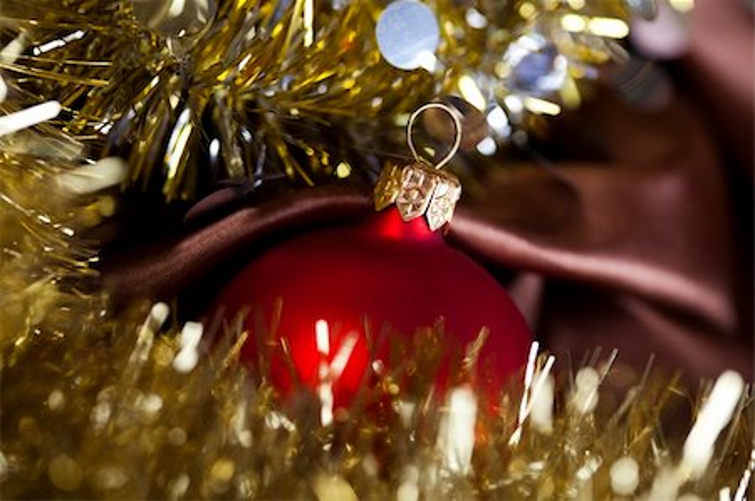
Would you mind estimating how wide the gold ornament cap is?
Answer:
1.6 cm
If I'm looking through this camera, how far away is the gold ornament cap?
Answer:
33.5 cm
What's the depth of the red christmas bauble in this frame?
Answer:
31.9 cm
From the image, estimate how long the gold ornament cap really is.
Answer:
2.3 cm
